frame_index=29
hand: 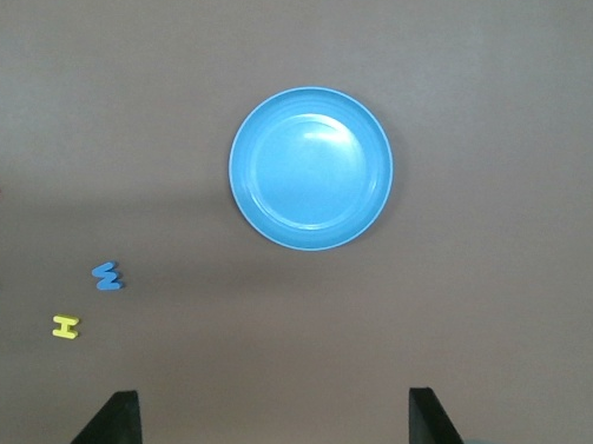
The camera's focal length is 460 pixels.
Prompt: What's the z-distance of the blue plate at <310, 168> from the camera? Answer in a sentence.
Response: Looking through the camera, the blue plate at <310, 168> is about 57.0 cm away.

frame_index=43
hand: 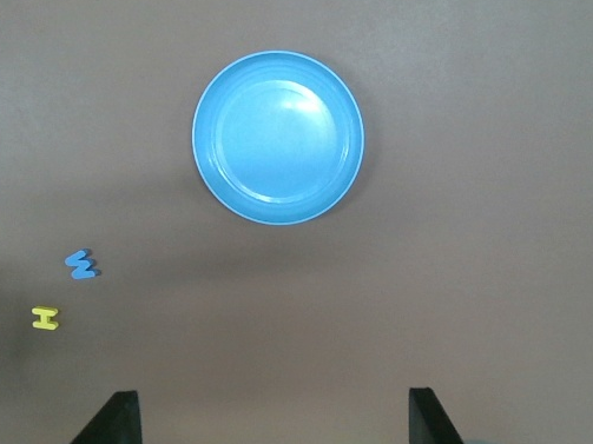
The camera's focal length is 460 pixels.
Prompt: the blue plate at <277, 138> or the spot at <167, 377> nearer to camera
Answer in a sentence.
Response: Checking the blue plate at <277, 138> against the spot at <167, 377>, the one with less depth is the blue plate at <277, 138>.

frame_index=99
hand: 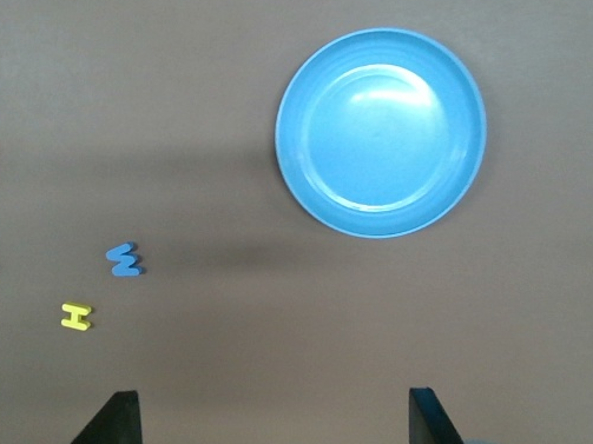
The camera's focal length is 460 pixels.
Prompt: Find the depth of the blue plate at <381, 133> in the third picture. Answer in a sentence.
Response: The blue plate at <381, 133> in the third picture is at a depth of 45.0 cm.

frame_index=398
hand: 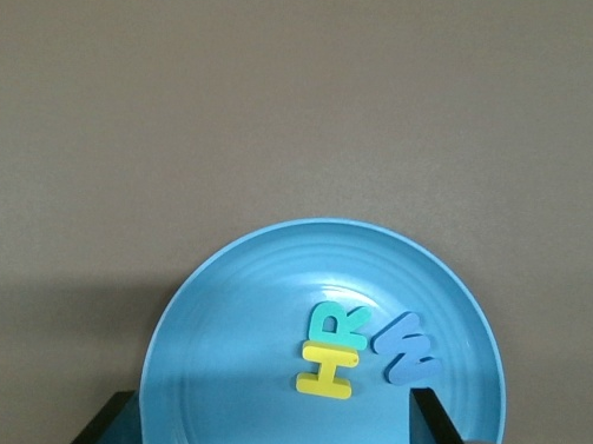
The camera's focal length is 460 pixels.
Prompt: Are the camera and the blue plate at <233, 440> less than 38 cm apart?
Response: Yep

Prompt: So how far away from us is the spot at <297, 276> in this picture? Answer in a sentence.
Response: In camera coordinates, the spot at <297, 276> has a depth of 26.3 cm.

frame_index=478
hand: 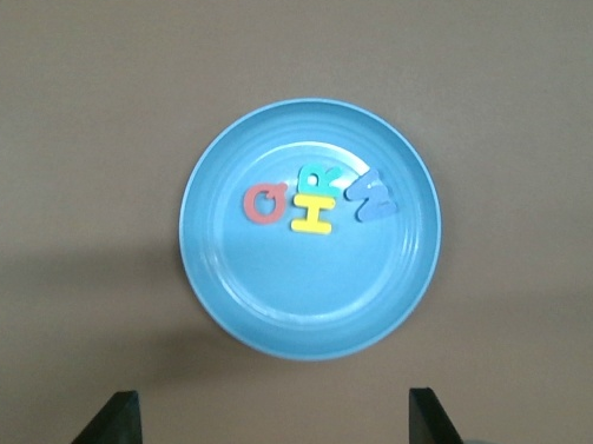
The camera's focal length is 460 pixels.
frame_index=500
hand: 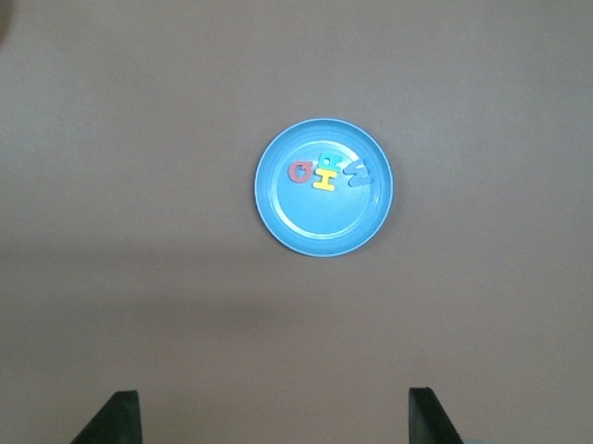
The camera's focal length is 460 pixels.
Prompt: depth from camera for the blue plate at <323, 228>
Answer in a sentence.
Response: Judging by eye, the blue plate at <323, 228> is 67.5 cm from the camera.

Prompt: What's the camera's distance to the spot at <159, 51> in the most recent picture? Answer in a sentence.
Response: Relative to the camera, the spot at <159, 51> in the most recent picture sits at a depth of 67.0 cm.

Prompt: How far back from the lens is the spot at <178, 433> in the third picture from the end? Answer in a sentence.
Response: From the lens, the spot at <178, 433> in the third picture from the end is about 24.9 cm away.

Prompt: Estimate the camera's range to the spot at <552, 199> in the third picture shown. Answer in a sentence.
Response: From where the picture was taken, the spot at <552, 199> in the third picture shown is about 45.3 cm away.

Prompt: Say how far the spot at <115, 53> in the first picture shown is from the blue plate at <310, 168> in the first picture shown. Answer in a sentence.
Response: Going straight from the spot at <115, 53> in the first picture shown to the blue plate at <310, 168> in the first picture shown covers 27.9 cm.

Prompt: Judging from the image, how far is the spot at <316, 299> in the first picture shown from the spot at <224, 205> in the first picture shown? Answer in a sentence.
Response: The spot at <316, 299> in the first picture shown and the spot at <224, 205> in the first picture shown sit about 17.3 cm from each other.

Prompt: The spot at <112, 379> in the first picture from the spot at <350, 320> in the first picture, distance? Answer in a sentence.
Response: The actual distance between the spot at <112, 379> in the first picture and the spot at <350, 320> in the first picture is close to 35.1 cm.

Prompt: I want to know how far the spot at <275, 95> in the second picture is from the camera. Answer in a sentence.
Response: The spot at <275, 95> in the second picture lies at roughly 52.9 cm from the camera.

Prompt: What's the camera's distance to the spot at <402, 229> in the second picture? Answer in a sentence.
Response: Looking through the camera, the spot at <402, 229> in the second picture is about 56.3 cm away.

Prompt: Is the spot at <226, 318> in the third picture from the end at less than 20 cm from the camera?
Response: Nope

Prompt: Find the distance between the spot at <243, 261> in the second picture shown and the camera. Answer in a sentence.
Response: In camera coordinates, the spot at <243, 261> in the second picture shown has a depth of 58.9 cm.

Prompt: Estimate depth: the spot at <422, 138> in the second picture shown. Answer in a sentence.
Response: Seen from the camera, the spot at <422, 138> in the second picture shown lies at a depth of 53.5 cm.

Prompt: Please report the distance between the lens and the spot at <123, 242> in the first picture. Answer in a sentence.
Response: From the lens, the spot at <123, 242> in the first picture is about 61.0 cm away.

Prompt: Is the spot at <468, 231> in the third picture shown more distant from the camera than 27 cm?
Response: Yep

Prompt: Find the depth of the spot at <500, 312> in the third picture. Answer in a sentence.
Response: The spot at <500, 312> in the third picture lies at roughly 49.0 cm from the camera.

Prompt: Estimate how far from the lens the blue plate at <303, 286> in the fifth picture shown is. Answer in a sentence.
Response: The blue plate at <303, 286> in the fifth picture shown appears at a camera distance of 36.2 cm.

